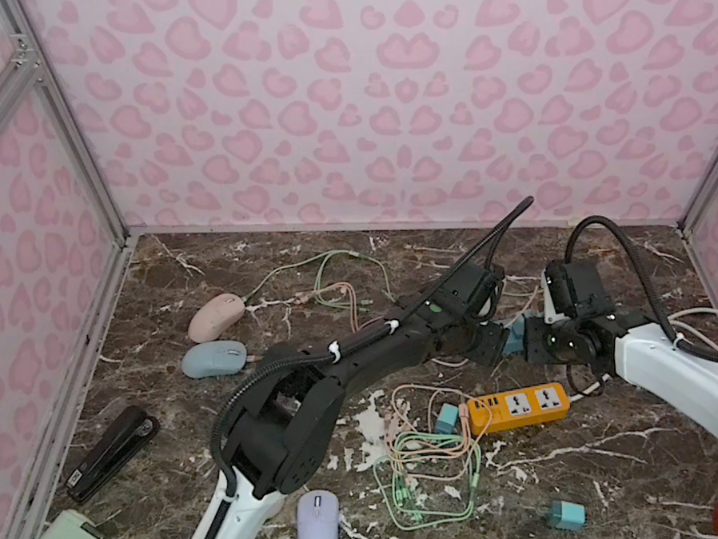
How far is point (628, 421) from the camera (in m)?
0.964
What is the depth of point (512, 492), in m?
0.889
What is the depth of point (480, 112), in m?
1.081
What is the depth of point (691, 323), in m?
1.075
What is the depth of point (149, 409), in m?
0.982
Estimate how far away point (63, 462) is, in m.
0.936
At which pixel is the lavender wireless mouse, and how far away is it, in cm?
(318, 510), 84.3 cm
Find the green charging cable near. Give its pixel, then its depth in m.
(383, 477), 0.902 m
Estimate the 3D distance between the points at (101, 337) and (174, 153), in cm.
37.0
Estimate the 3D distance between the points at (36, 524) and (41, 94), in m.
0.682
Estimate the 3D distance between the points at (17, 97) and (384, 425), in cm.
74.5
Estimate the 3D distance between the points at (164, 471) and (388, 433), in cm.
34.9
